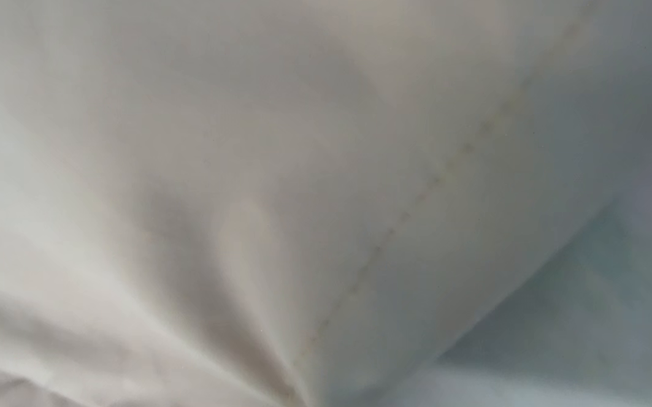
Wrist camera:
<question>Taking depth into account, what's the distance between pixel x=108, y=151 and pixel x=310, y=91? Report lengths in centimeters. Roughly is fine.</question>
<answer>Just about 4 centimeters.</answer>
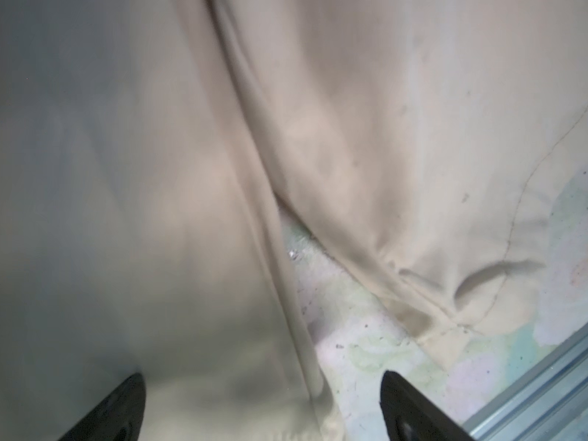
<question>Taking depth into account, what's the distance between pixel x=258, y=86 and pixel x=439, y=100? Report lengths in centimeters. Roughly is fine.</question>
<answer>Just about 8 centimeters.</answer>
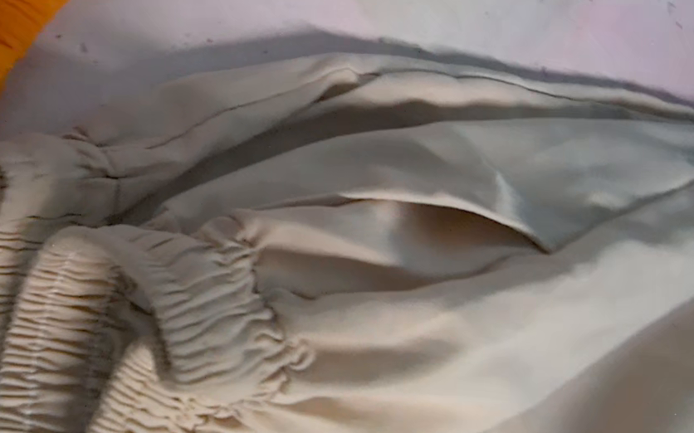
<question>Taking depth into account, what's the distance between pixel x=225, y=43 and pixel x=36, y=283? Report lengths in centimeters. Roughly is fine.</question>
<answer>Just about 12 centimeters.</answer>
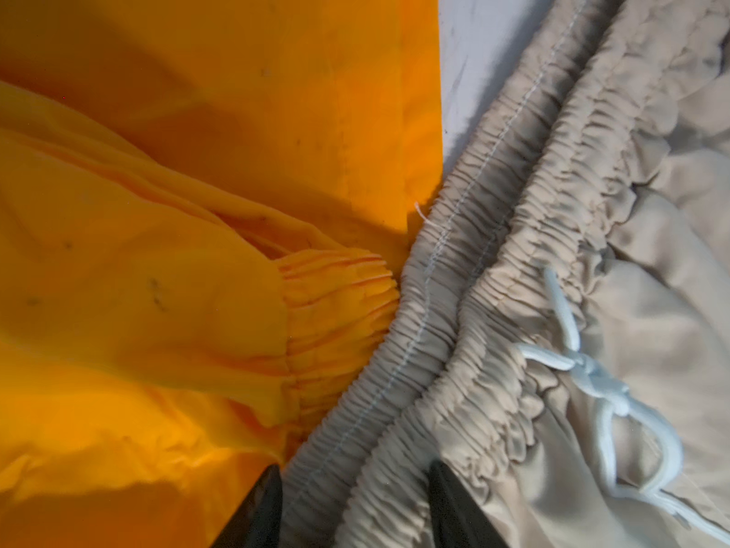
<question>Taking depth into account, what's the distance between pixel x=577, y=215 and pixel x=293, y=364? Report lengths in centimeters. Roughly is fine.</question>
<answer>Just about 11 centimeters.</answer>
